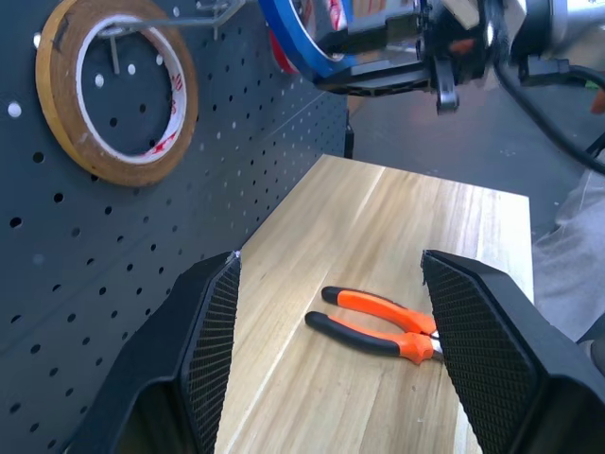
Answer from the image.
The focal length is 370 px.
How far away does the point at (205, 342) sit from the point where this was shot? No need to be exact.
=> 70 mm
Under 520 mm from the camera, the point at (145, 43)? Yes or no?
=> Yes
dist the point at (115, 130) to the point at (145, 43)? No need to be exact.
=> 54 mm
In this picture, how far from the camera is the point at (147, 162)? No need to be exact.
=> 237 mm
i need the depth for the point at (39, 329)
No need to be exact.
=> 213 mm
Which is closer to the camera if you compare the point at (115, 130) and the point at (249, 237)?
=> The point at (115, 130)
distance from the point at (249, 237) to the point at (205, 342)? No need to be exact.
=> 353 mm
